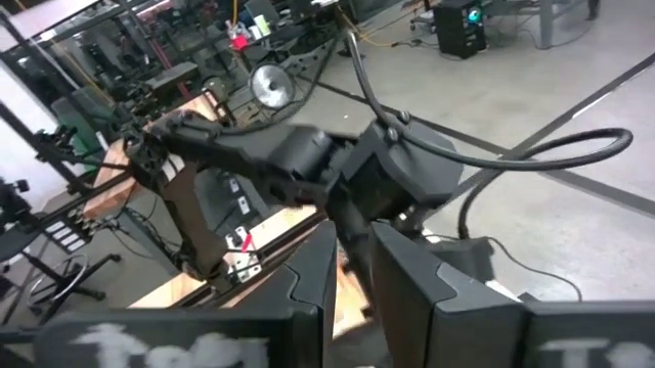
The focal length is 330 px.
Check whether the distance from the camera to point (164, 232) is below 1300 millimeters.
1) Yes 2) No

2)

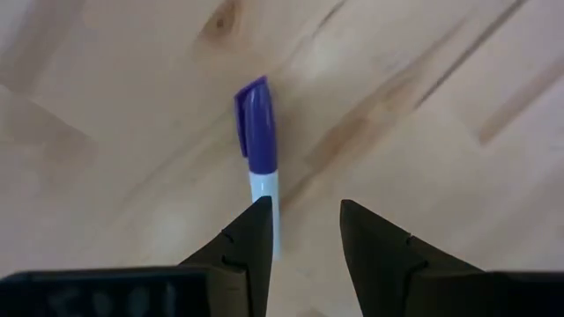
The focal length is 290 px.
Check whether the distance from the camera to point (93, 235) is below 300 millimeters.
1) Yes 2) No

1)

